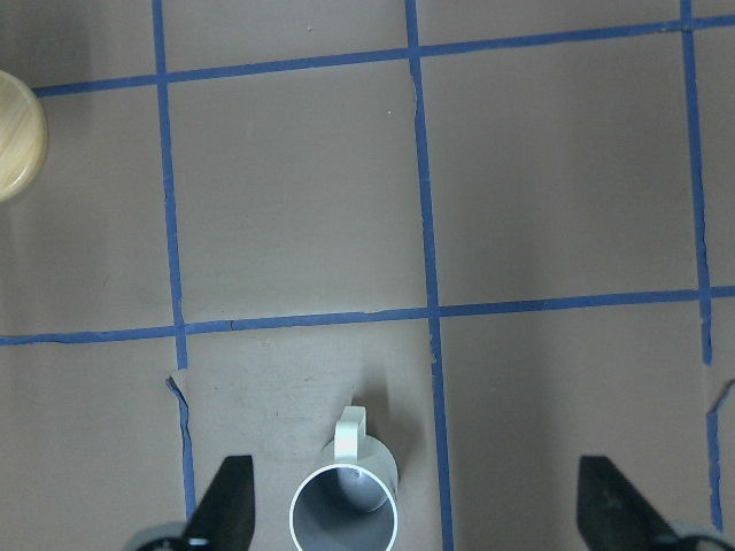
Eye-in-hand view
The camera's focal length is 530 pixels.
distance gripper fingertips→the cup near <345, 519>? I need it in cm. Roughly is fine. Answer in a sentence.
Answer: Distance from the claw tips to the cup near <345, 519> is estimated at 35 cm.
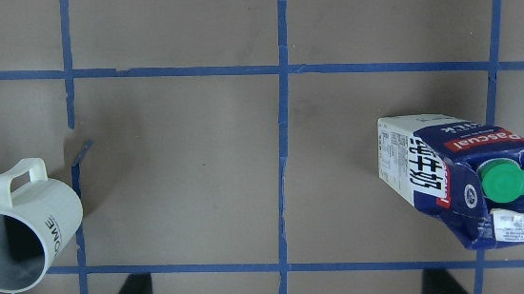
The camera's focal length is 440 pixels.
distance gripper fingertips→the cup near <29, 221>? I need it in cm. Roughly is fine. Answer in a sentence.
Answer: Distance from the claw tips to the cup near <29, 221> is estimated at 34 cm.
